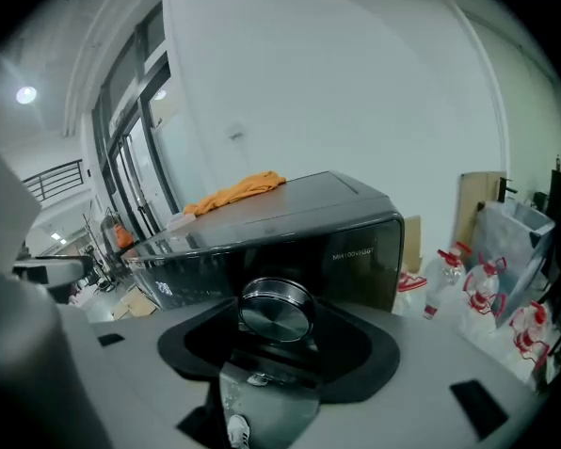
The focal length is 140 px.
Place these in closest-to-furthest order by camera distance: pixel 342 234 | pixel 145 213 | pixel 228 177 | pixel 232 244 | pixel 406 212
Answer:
1. pixel 342 234
2. pixel 232 244
3. pixel 406 212
4. pixel 228 177
5. pixel 145 213

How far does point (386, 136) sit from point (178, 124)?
6.059 feet

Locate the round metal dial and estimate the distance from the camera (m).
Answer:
(276, 310), 0.091 m

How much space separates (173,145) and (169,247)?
1818mm

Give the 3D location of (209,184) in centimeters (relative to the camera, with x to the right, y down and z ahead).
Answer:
(-51.4, -29.1, 95.0)

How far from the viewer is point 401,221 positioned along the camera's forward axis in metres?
0.075

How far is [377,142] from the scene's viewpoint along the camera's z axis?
60.8 centimetres

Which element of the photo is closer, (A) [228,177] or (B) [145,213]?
(A) [228,177]

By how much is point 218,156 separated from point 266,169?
0.360 m

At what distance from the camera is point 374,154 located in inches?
25.21

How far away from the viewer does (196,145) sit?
84.5 cm

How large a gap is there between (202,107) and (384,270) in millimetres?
1220

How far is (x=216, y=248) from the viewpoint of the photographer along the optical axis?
11.3 cm

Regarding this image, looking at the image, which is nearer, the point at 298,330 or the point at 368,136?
the point at 298,330

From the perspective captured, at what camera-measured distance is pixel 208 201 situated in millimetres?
444

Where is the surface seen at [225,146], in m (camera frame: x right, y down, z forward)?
(-0.355, -0.514, 0.829)

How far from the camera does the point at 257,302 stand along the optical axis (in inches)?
3.63

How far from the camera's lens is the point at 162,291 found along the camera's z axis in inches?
6.72
